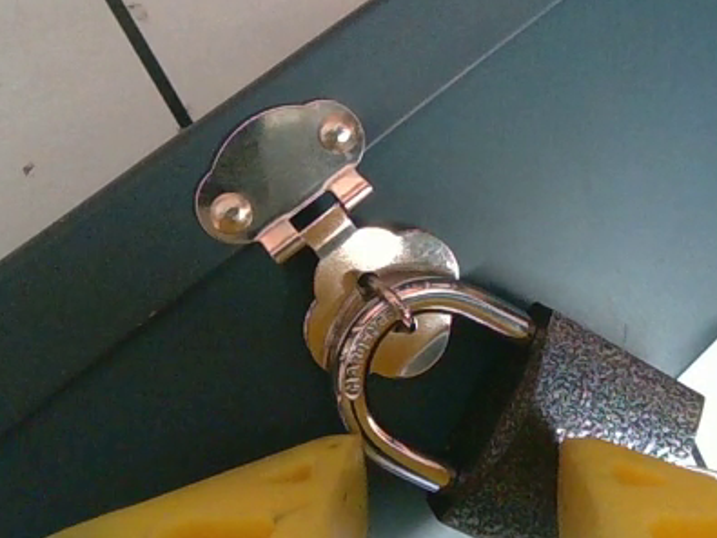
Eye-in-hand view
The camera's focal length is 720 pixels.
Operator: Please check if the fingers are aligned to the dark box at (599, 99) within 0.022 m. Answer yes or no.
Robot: no
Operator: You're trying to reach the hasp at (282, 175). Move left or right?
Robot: left
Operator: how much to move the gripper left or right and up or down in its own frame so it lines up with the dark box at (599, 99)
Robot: right 0.020 m, then up 0.040 m
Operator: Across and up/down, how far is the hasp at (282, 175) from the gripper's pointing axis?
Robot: left 0.022 m, then up 0.037 m
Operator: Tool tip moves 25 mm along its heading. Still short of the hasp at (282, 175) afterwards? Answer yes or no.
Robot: no
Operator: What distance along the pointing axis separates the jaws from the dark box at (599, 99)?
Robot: approximately 0.034 m
